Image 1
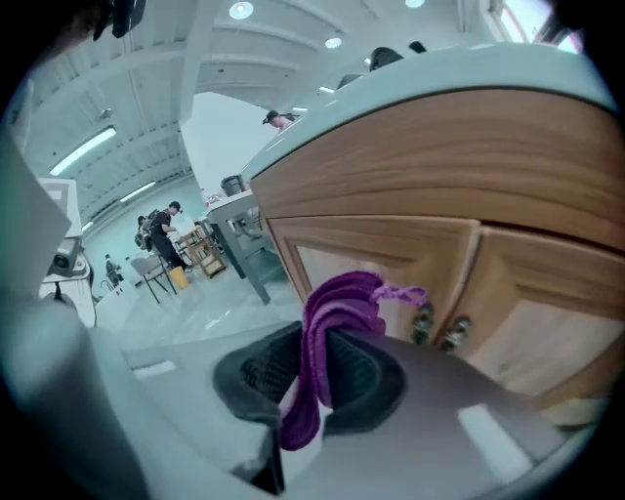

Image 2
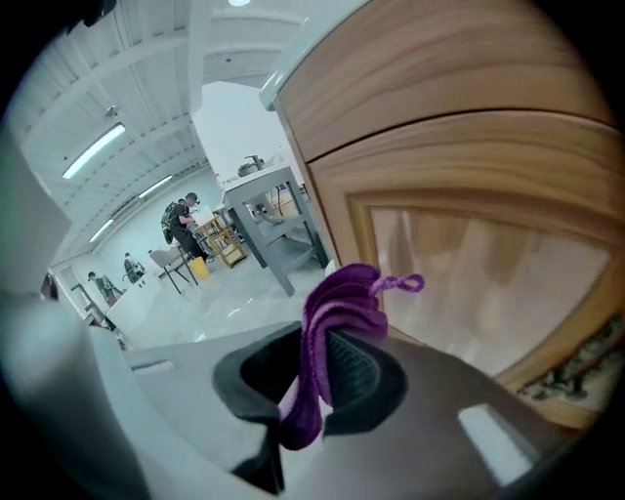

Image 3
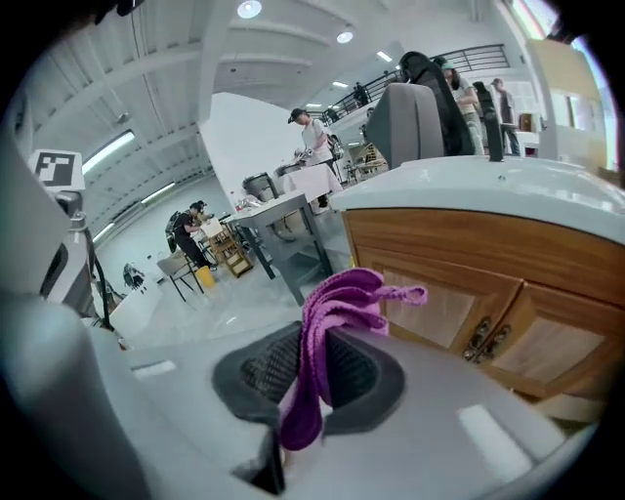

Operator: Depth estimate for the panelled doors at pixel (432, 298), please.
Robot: 21.9cm
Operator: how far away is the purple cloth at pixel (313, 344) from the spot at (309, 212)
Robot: 102.2cm
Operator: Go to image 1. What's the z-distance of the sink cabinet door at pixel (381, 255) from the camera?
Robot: 14.3cm
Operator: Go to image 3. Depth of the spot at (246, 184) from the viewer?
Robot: 275.5cm
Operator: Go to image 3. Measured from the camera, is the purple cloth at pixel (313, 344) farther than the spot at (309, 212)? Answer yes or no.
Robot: no
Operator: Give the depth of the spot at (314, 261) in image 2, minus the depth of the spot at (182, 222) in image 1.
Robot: -35.0cm
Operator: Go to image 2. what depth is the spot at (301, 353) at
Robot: 9.4cm
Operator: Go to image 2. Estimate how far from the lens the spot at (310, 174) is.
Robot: 14.9cm
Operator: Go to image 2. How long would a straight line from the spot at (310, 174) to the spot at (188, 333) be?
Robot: 173.8cm
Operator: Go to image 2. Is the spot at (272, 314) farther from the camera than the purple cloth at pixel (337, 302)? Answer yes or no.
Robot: yes
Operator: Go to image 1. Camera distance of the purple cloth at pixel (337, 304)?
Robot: 10.0cm
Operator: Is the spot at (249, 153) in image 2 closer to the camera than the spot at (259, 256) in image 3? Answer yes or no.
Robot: no
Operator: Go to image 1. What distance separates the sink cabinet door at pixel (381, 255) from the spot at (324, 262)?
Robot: 9.7cm
